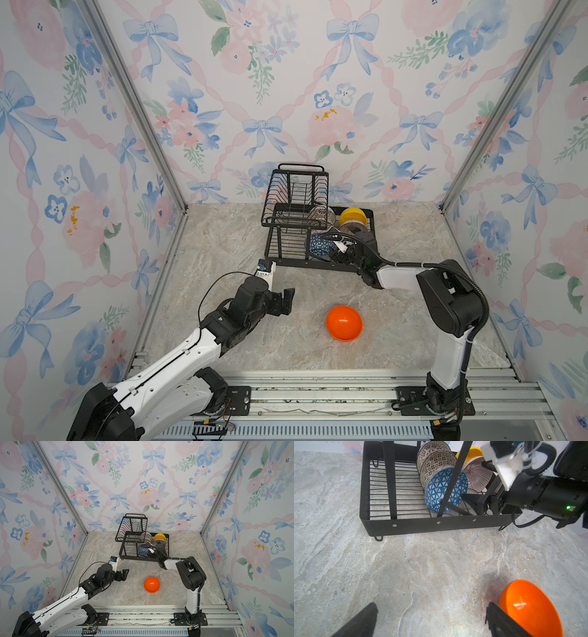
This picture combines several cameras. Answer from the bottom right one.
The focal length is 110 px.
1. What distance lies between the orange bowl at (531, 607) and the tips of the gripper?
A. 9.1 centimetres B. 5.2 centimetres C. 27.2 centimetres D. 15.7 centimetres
C
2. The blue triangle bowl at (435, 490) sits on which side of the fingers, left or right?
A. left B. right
B
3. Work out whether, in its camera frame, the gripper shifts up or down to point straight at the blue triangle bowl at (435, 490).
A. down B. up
B
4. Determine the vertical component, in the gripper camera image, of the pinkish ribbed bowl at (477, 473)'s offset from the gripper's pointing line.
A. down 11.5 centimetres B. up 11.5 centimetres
B
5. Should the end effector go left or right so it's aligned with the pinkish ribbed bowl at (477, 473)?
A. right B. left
A
